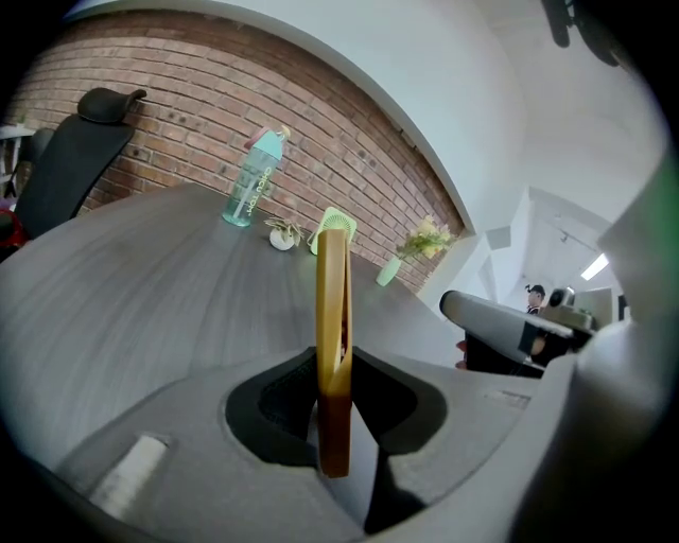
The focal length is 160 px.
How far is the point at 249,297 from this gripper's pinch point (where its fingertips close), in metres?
0.160

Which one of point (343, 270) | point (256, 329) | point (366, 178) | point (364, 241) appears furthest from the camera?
point (364, 241)

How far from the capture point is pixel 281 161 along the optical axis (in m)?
0.549

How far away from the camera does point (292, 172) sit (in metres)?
0.585

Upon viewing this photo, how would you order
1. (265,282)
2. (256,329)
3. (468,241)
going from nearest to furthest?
(256,329) → (265,282) → (468,241)

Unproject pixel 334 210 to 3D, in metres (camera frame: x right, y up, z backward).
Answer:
(-0.012, 0.193, -0.500)

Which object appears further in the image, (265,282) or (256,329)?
(265,282)

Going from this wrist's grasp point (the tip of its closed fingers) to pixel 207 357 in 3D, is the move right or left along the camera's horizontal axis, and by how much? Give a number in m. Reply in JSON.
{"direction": "left", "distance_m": 0.123}

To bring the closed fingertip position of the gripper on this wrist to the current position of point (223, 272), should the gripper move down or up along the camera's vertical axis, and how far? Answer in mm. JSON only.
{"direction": "up", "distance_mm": 50}

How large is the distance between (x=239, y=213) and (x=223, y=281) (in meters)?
0.238

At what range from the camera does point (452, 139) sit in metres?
0.586

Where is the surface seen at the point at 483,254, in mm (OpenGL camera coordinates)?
(1351, 148, -1189)

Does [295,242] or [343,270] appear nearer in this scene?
[343,270]

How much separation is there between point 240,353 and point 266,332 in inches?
1.69

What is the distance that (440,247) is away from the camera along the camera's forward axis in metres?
0.523

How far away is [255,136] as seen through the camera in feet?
0.914

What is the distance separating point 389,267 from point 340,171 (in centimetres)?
47.8

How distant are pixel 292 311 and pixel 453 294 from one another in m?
0.204

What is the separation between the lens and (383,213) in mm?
842

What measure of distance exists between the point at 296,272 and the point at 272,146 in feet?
0.984

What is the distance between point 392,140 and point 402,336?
0.858 metres

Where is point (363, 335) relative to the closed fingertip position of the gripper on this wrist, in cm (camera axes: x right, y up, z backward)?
(3.7, -6.4, -16.1)

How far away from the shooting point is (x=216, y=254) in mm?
233

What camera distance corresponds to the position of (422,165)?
76.4 centimetres

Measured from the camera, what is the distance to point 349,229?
549 millimetres

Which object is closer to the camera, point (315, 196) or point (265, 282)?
point (265, 282)

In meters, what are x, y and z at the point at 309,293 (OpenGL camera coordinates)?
(-0.055, -0.045, -0.298)
